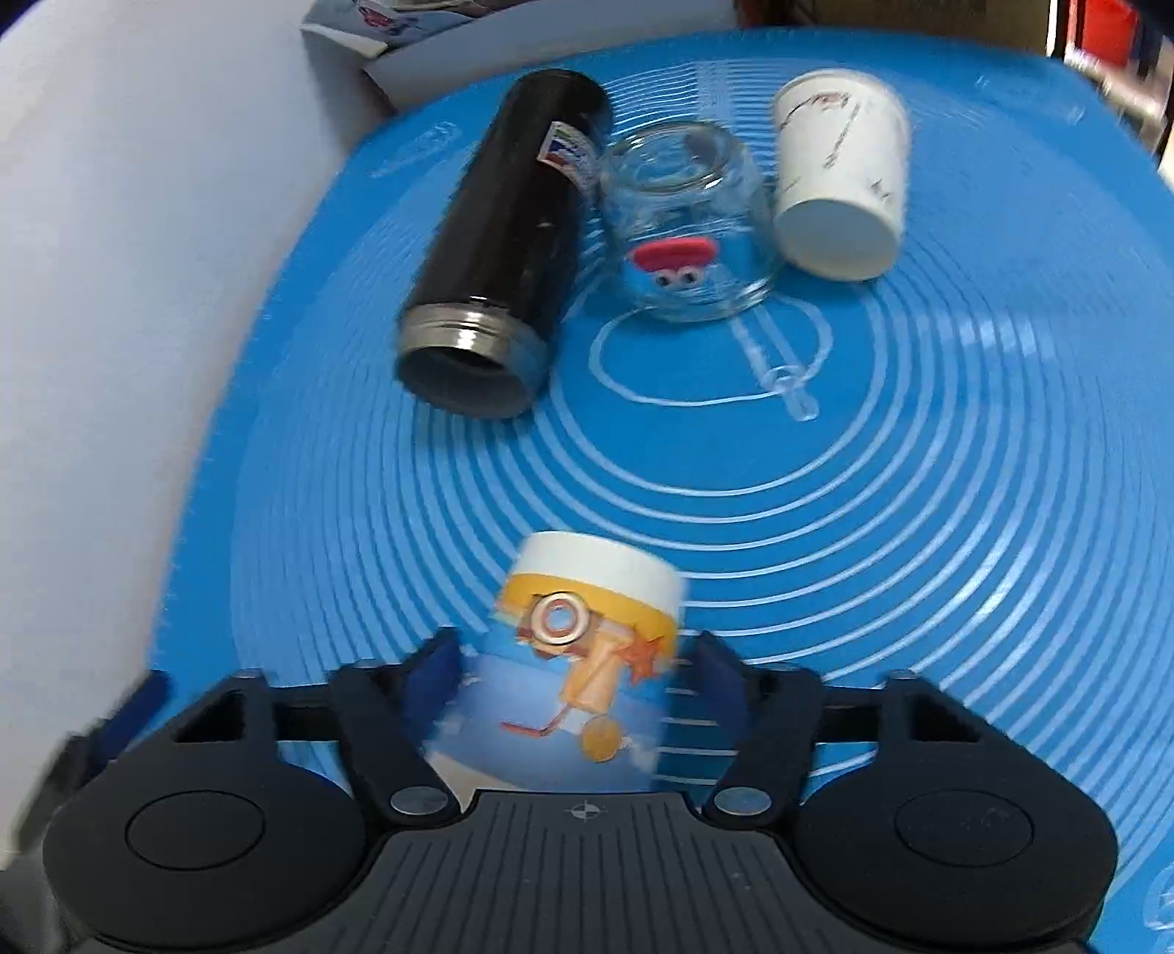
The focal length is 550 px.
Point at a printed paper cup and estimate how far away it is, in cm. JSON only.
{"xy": [560, 704], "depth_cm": 10.9}
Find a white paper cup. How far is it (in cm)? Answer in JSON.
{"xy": [841, 144], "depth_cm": 15.5}
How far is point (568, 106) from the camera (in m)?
0.216
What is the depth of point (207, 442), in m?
0.317
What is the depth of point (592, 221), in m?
0.245
